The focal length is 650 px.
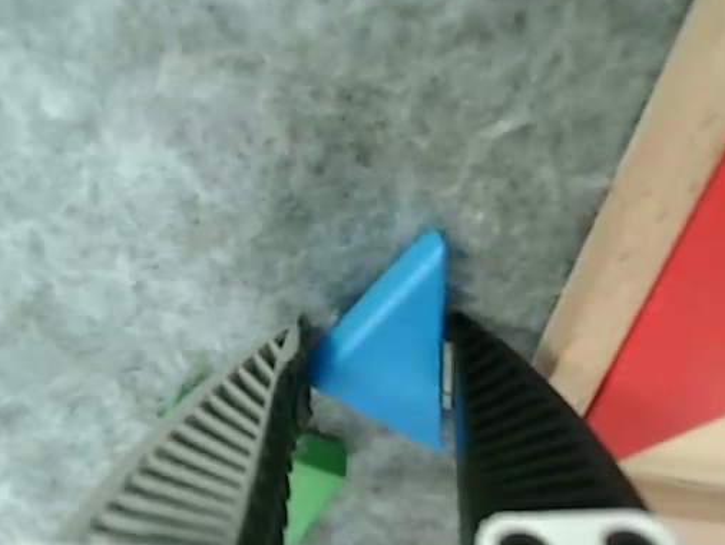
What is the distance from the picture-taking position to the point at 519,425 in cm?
9.1

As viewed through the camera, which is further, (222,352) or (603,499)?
(222,352)

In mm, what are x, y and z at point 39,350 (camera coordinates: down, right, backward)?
(14, -58, -120)

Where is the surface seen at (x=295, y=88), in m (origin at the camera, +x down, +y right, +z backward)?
(-0.024, -0.009, -0.084)

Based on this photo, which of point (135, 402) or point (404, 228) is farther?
point (135, 402)

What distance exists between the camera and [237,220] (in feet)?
0.32

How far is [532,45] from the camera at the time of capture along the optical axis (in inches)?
3.10

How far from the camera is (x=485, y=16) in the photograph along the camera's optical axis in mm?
77

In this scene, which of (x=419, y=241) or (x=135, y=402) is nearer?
(x=419, y=241)

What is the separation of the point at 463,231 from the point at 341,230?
0.02 meters

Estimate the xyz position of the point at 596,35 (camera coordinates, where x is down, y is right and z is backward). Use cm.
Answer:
(-2.9, 2.8, -7.8)

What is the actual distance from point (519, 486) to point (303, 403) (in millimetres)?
40

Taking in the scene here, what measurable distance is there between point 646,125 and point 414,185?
0.103ft

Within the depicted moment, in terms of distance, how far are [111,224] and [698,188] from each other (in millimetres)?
84

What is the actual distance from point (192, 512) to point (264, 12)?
6.2cm

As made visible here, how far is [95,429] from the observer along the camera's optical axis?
0.13m

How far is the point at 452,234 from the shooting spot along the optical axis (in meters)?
0.10

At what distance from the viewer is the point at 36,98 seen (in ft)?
0.29

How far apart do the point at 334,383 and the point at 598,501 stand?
45 millimetres

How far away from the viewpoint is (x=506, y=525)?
0.07m

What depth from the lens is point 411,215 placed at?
95 mm
